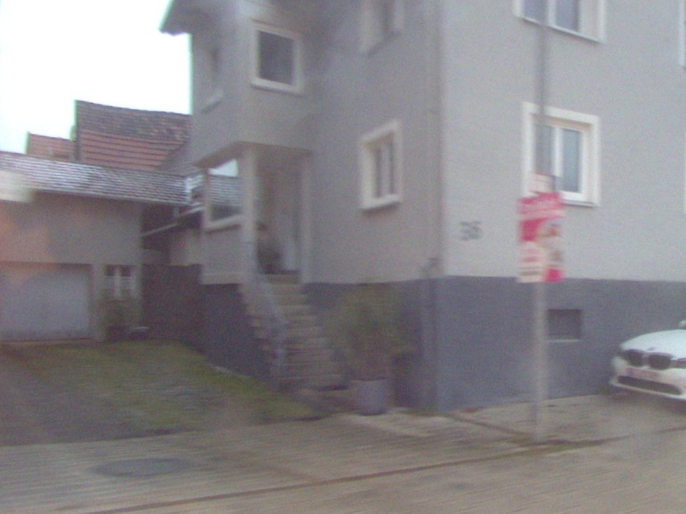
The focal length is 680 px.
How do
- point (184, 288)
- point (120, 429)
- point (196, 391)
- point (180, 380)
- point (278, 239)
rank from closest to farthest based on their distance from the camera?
point (120, 429) < point (196, 391) < point (180, 380) < point (278, 239) < point (184, 288)

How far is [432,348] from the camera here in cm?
847

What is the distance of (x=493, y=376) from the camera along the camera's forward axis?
869 cm

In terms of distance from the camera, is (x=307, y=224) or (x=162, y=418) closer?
(x=162, y=418)

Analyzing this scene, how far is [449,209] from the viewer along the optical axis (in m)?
8.61

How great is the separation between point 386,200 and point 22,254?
1254 cm

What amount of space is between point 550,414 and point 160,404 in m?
5.58

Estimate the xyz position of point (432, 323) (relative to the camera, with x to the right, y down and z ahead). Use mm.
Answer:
(1147, 818, 8527)

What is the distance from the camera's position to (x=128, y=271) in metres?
21.4

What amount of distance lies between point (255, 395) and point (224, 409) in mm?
897

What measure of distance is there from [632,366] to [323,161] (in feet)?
22.3

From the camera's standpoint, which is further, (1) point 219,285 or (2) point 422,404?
(1) point 219,285

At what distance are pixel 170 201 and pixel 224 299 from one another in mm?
7721

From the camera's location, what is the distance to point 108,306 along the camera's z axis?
2019 cm

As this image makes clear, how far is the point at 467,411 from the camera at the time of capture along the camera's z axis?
27.4 ft

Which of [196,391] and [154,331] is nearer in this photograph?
[196,391]

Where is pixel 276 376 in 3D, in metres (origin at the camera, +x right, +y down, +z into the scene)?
(-1.03, 1.84, 10.96)

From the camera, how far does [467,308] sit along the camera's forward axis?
8.65 meters

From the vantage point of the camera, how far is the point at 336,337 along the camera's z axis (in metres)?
9.03

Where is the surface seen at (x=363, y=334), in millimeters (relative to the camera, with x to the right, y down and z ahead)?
(274, 959, 8721)

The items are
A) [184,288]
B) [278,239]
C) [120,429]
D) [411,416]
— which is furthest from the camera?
[184,288]

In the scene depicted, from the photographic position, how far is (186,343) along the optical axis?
18432mm

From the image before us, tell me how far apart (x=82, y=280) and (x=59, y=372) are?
671cm
